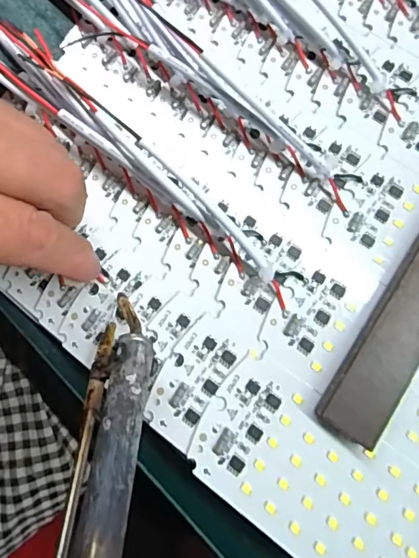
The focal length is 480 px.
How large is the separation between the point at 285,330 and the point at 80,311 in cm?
8.4

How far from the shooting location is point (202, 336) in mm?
203

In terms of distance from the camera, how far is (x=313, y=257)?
0.208 m

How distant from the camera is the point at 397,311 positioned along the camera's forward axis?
0.198m

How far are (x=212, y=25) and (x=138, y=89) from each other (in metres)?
0.052

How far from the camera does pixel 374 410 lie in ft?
0.639

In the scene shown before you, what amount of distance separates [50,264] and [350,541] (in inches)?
5.59

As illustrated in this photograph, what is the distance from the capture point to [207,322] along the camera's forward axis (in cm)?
20.4

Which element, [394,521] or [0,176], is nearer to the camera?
[0,176]

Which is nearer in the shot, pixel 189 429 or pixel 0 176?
pixel 0 176

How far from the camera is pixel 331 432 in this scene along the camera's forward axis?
0.668 feet

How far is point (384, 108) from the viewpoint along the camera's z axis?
0.215 m

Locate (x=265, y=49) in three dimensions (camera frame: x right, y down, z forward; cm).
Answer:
(2.8, -11.4, 21.8)

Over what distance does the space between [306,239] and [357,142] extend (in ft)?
0.166

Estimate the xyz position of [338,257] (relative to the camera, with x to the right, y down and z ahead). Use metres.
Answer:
(0.052, -0.013, 0.209)

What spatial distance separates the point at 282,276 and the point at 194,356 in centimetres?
4.8

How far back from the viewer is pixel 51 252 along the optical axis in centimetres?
16.2

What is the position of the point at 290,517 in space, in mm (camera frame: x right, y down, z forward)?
(26, 78, 201)

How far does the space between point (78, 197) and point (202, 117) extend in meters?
0.082

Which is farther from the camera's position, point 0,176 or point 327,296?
point 327,296

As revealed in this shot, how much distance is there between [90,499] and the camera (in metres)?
0.147
